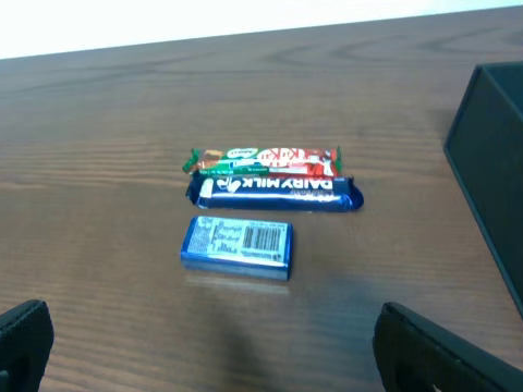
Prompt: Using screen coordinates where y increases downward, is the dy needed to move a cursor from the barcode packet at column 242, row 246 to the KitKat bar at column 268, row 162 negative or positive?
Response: negative

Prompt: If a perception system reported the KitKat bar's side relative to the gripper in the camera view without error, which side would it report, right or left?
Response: right

